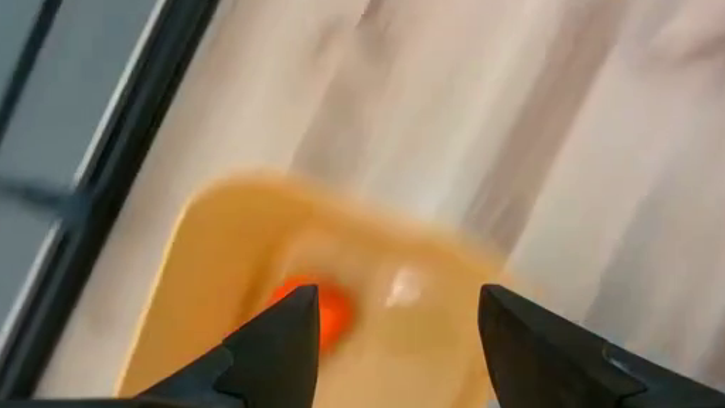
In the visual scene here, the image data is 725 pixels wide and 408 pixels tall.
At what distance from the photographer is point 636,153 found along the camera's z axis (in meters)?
0.225

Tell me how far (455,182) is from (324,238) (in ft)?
0.248

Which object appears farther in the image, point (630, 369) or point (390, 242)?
point (390, 242)

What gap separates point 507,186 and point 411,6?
4.59 inches

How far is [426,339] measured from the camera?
0.230m

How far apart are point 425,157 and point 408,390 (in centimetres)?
12.2

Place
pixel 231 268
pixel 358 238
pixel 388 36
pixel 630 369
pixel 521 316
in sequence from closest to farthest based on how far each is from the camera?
1. pixel 630 369
2. pixel 521 316
3. pixel 231 268
4. pixel 358 238
5. pixel 388 36

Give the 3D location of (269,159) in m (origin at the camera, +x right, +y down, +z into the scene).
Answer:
(-0.055, -0.026, 0.272)

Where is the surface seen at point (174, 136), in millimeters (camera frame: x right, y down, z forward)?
(-119, -42, 290)

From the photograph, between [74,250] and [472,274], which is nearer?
[472,274]

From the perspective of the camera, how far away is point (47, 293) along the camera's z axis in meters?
0.276

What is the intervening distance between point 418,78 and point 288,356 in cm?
21.0

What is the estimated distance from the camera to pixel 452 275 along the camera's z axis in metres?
0.231

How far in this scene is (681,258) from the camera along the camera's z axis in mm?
213

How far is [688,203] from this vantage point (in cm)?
21.6

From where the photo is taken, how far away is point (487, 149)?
0.796 ft

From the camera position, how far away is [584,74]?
0.778 ft

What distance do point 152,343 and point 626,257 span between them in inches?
8.65

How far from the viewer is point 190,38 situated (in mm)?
295

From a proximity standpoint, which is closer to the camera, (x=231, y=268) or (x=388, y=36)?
(x=231, y=268)

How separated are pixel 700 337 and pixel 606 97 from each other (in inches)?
4.78

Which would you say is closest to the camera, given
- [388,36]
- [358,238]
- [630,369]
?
[630,369]

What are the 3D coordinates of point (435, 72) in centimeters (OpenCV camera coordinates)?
(4.0, -7.2, 25.6)
